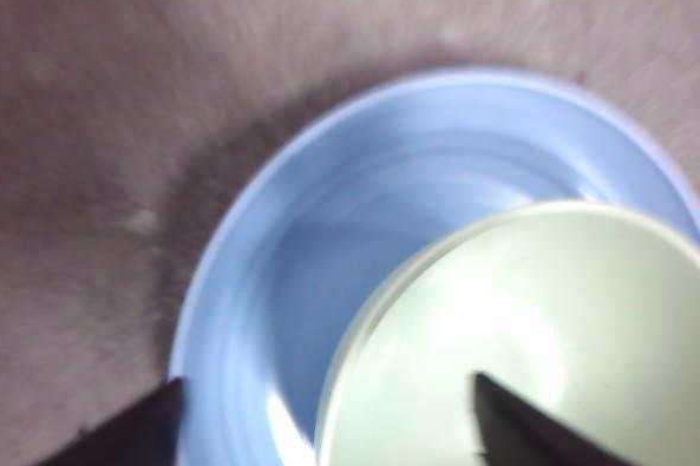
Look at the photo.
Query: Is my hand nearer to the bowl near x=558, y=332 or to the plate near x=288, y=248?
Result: the plate
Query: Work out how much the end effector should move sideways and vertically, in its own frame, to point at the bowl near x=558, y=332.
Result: 81 mm right, then 22 mm down
